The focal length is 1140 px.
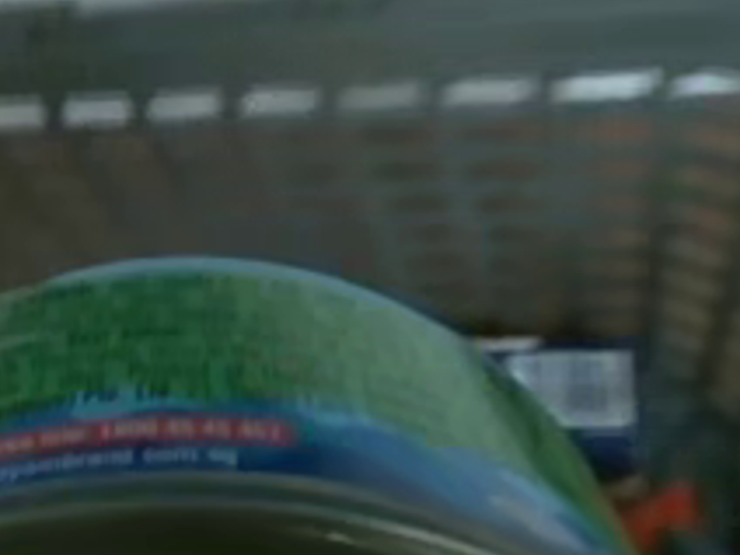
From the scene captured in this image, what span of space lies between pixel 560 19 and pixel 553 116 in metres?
0.055

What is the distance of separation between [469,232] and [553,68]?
0.119 metres

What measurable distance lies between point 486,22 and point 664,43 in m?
0.053

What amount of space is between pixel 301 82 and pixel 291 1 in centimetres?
3.0

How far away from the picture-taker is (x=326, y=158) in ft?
1.442

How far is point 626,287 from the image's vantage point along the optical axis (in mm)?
487

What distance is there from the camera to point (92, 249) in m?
0.519

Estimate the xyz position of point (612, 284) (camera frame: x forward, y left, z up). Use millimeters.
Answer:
(489, -97, -2)

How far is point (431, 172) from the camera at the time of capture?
43.9 cm

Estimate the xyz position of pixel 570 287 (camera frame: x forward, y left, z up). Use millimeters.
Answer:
(500, -82, -3)

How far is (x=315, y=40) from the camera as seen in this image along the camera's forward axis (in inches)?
15.00

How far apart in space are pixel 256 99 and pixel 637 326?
0.663 ft

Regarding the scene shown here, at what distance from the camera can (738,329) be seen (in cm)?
46.1

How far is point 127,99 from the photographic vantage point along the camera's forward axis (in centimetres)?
40.4

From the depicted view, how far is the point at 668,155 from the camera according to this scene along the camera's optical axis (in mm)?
402

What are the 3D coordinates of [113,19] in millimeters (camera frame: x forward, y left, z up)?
(383, 90, 90)

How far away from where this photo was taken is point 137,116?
1.372 feet
